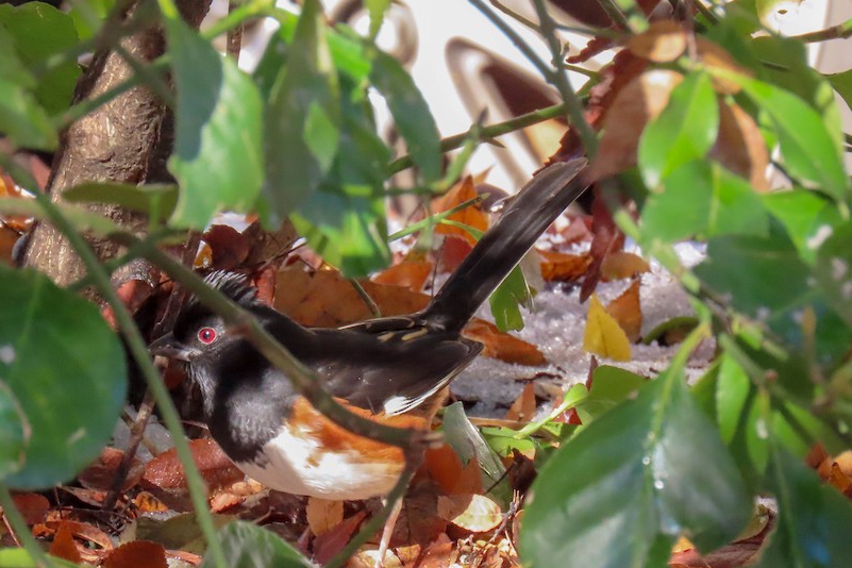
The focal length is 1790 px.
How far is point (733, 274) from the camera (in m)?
0.383
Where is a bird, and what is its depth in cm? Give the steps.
Position in the image: (350, 364)
Edge pixels: (216, 440), (588, 184)
Size in the image = sqrt((588 - 216)**2 + (440 - 184)**2) = 452 px
Real size ~ 20.2 cm
Depth = focal length * real size / size in the image = 1790 * 20.2 / 452 = 80.0 cm
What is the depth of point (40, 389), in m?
0.394
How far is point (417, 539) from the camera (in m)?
0.727
